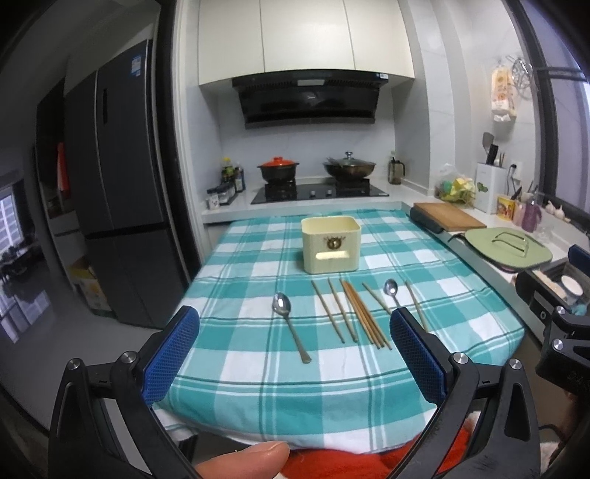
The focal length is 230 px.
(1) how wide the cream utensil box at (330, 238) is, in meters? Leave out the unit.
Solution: 0.155
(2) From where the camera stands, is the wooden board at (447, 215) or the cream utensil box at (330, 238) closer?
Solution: cream utensil box
